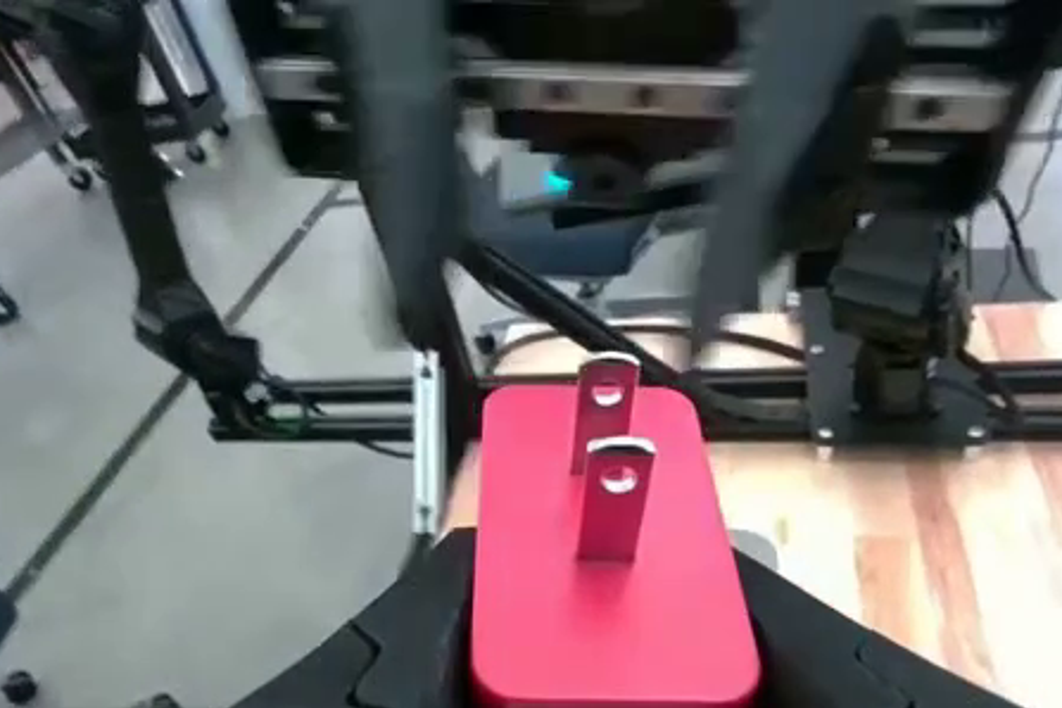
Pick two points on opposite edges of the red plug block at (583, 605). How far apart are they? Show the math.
Actual size ≈ 2.9 cm
Edges: (473, 605), (744, 605)
Size in the image = 744 - 473 = 271 px
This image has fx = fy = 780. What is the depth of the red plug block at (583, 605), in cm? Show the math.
Depth = focal length · actual size / size in the image = 780 · 2.9 / 271 = 8.3 cm
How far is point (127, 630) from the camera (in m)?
1.74
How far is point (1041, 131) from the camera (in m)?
2.65
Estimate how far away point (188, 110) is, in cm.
377.2
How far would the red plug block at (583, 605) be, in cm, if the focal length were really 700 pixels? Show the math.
Depth = focal length · actual size / size in the image = 700 · 2.9 / 271 = 7.5 cm
